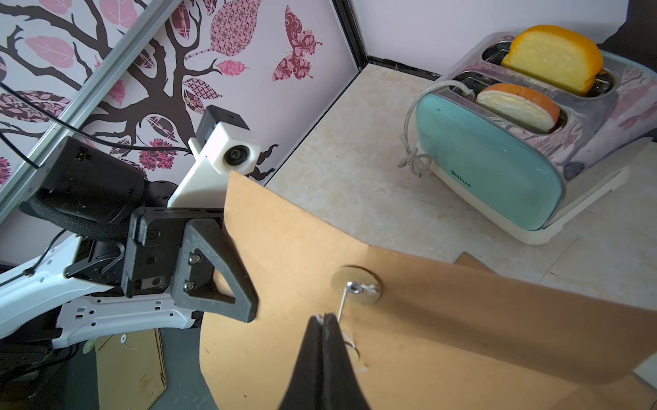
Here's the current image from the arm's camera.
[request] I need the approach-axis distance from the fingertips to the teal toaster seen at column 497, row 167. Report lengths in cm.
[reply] 24.6
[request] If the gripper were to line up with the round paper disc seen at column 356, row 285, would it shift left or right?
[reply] right
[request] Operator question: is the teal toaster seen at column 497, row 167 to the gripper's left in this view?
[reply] no
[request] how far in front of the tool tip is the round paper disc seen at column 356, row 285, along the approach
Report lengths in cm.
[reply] 1.5
